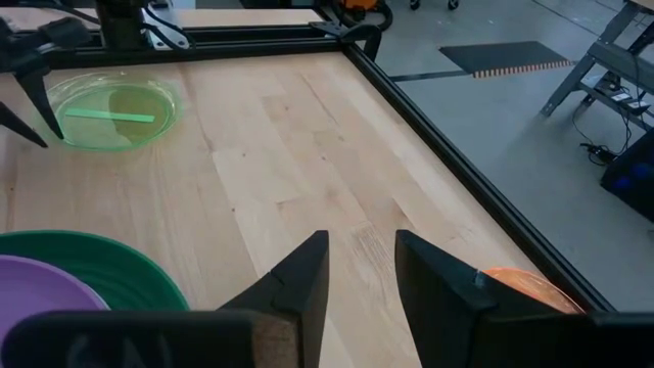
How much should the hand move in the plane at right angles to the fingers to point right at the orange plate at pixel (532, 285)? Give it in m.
Right by 0.204 m; down by 0.162 m.
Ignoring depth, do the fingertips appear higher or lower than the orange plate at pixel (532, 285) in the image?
Higher.
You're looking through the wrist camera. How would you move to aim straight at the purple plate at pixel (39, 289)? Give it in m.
Left by 0.181 m; down by 0.069 m.
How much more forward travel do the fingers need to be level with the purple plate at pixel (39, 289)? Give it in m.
0.063 m.
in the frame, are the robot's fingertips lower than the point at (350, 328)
No.
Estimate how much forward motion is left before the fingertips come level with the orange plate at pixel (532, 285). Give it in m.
0.190 m.
